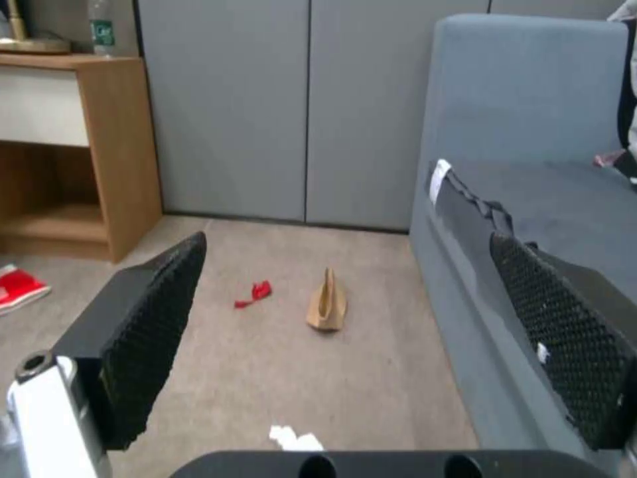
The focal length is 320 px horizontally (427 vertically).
(1) Quick one: depth of the point at (466,143)? I need it in centimetres. Just the number.
Solution: 90.2
(2) Q: distance between the point at (466,143) and the point at (56,91)? I need it in centimetres. Just the number.
Solution: 108.1
(3) I want to know how far the point at (514,202) is from the camera. I need it in centimetres. Just the number.
Solution: 56.7
(4) In the actual world, the point at (111,93) is how far from the point at (374,38)? I need it in centimetres. Just the number.
Solution: 78.0
(5) I'd like to know the distance between the point at (514,202) and the point at (231,251). I need it in centimetres. Just the number.
Solution: 80.6
